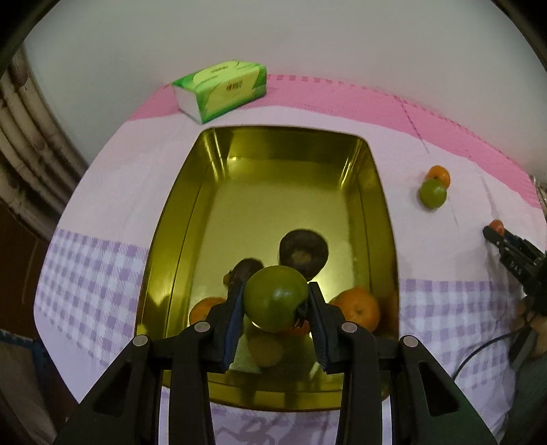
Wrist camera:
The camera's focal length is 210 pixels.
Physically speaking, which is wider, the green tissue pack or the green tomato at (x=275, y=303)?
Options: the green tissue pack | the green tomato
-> the green tissue pack
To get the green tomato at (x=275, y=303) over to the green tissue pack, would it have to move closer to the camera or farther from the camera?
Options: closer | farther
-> farther
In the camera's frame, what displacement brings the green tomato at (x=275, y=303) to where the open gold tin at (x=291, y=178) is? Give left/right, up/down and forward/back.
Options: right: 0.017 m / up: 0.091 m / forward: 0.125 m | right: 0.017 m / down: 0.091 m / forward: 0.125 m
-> right: 0.017 m / up: 0.091 m / forward: 0.125 m
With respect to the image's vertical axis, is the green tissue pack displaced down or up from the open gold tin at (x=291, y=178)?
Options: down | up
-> up
